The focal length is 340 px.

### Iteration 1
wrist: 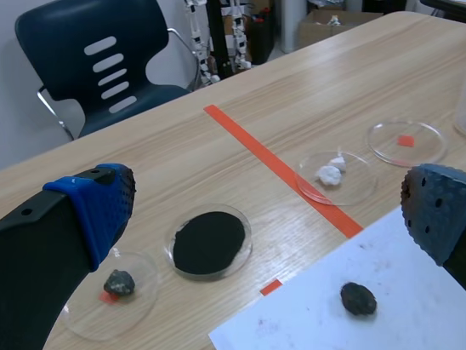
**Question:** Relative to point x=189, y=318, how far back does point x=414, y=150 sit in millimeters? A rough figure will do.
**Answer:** 121 millimeters.

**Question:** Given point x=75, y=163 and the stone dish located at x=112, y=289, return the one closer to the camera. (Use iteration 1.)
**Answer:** The stone dish located at x=112, y=289.


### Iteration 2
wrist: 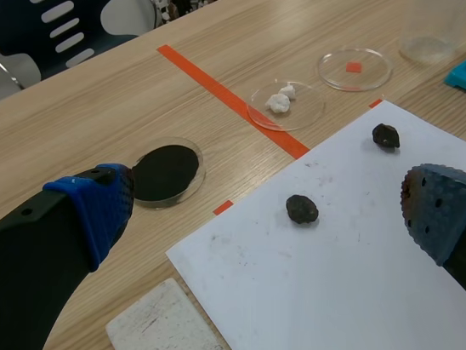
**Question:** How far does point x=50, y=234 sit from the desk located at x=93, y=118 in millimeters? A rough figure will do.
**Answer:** 411 millimeters.

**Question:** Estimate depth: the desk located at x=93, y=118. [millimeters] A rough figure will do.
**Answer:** 451 millimeters.

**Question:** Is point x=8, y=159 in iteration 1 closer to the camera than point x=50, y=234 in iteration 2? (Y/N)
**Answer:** N.

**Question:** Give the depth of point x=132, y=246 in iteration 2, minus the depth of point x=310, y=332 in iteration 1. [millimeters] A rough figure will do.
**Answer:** 45 millimeters.

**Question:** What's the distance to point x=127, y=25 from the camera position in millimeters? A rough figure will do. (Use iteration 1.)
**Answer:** 1153 millimeters.

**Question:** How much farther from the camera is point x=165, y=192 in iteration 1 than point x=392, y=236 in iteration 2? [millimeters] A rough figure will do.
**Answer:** 140 millimeters.

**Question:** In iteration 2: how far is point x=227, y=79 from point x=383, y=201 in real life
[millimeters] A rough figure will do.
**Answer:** 266 millimeters.

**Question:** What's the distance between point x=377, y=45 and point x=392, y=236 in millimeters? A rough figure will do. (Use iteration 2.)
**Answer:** 306 millimeters.

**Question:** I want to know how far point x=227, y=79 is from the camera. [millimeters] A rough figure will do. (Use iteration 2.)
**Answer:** 463 millimeters.

